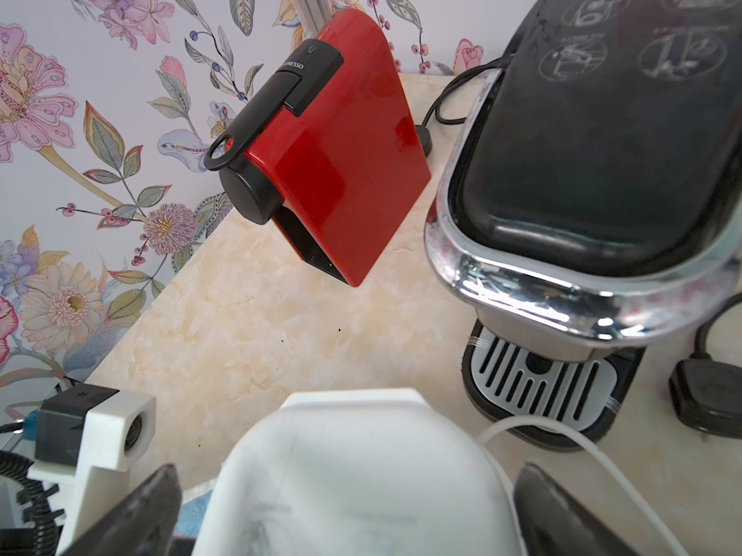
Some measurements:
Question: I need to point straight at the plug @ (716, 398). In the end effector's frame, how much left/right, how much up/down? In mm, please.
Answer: You'd move 241 millimetres right and 69 millimetres down.

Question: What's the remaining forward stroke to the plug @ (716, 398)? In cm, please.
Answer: Around 11.1 centimetres forward.

